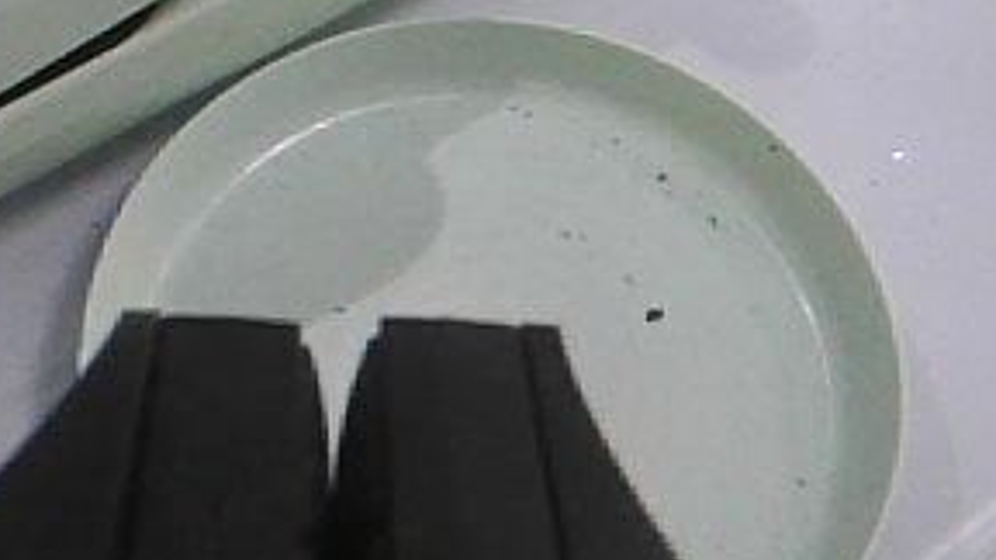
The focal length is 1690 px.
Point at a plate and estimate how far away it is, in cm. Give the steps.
Location: (513, 171)
Edge pixels: (190, 122), (897, 448)
Size in pixels = sqrt((897 - 190)^2 + (448 - 122)^2) = 779 px
Physical size: about 17.9 cm
Depth = focal length * physical size / size in pixels = 1690 * 17.9 / 779 = 38.8 cm
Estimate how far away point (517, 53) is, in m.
0.44
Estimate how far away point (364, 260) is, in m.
0.41
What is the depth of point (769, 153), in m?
0.42
